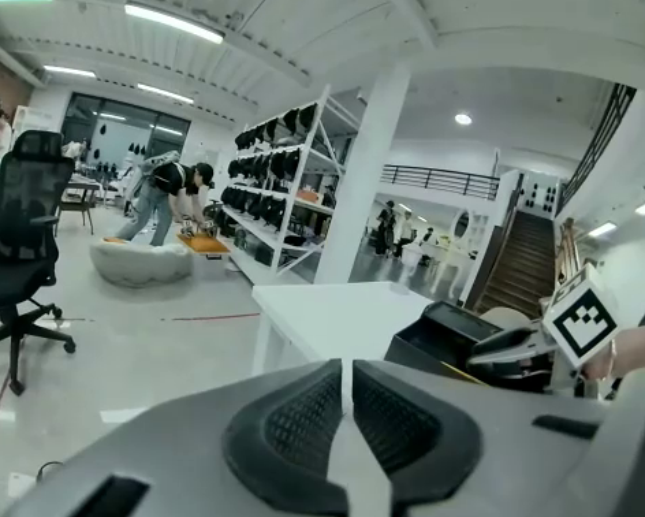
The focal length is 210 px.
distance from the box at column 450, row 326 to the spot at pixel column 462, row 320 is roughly 0.07 metres
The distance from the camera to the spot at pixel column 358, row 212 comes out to 1.84 metres.
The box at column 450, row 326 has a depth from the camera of 0.32 metres.
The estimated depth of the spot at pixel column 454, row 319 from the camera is 0.36 metres.
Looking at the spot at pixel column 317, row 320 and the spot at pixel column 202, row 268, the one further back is the spot at pixel column 202, row 268.
